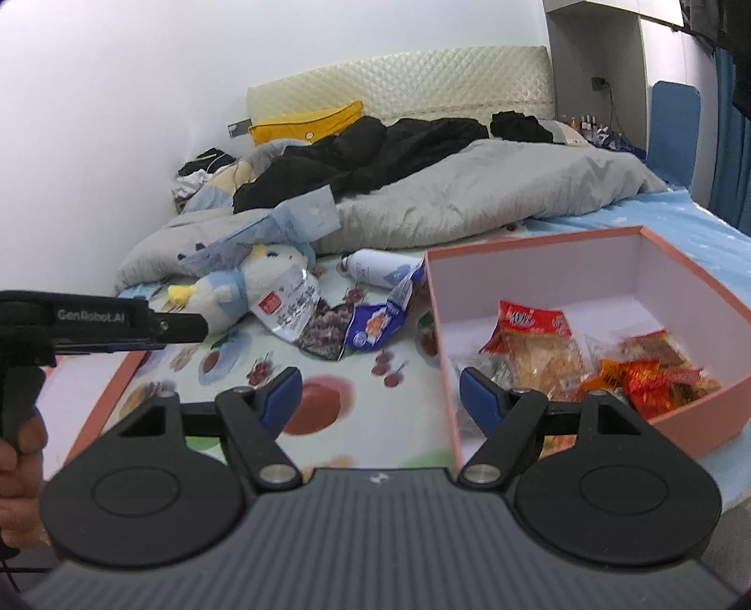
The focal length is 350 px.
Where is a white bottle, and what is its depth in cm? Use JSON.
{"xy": [376, 268], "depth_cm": 56.8}
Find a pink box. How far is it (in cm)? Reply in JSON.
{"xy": [616, 282], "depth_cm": 43.8}
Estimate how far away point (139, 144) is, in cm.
137.0
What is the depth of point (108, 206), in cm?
118.1
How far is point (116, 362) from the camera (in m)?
0.511
